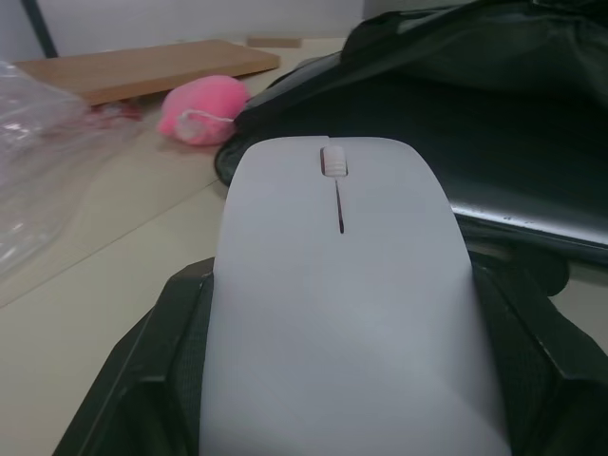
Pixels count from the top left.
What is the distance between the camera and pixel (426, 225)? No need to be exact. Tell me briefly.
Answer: 9 centimeters or so.
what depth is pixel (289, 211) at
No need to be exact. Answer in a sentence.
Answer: I'd say 9 centimeters.
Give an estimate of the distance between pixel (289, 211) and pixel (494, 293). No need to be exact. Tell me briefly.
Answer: approx 5 centimeters
